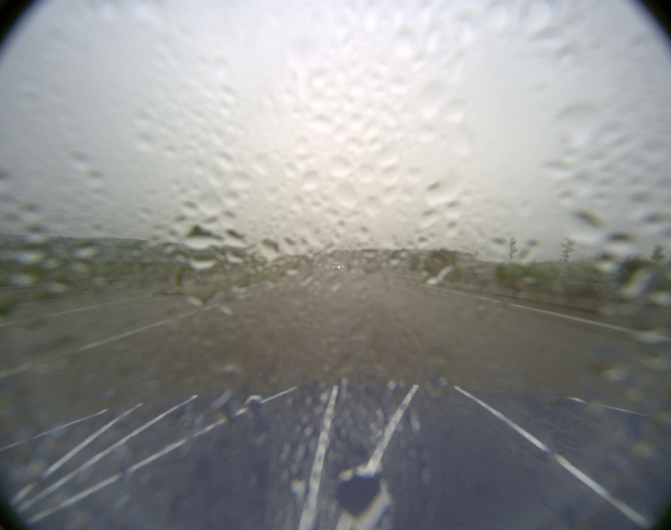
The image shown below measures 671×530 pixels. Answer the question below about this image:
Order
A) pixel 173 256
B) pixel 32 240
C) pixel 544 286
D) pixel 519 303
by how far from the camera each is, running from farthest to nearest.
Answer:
1. pixel 173 256
2. pixel 32 240
3. pixel 519 303
4. pixel 544 286

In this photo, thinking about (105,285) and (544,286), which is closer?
(544,286)

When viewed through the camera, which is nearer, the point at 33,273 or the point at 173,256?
the point at 33,273

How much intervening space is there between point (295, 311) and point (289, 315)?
2.34ft

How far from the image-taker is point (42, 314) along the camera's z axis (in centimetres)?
992

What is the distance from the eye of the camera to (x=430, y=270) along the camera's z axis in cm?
1939

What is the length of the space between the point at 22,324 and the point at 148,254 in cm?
2832

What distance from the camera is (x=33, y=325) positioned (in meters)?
7.78

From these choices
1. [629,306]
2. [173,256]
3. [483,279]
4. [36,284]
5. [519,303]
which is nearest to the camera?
[629,306]

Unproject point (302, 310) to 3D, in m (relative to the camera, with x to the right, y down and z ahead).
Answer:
(-1.31, 1.62, 8.95)

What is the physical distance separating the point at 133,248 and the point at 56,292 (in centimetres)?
1594

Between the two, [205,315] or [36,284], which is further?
[36,284]

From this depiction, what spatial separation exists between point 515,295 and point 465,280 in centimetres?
384

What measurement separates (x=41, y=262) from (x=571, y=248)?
5831cm

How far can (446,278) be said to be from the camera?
617 inches

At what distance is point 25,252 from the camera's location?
18.2 meters

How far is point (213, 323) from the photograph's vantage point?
7205 mm

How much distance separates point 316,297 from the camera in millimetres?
12450

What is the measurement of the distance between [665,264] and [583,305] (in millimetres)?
25773

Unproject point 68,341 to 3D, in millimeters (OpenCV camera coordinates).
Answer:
(-6519, 1798, 5734)

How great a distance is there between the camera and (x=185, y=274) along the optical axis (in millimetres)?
30436

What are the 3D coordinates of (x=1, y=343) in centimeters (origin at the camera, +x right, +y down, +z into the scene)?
(-827, 186, 582)

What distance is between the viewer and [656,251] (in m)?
23.8
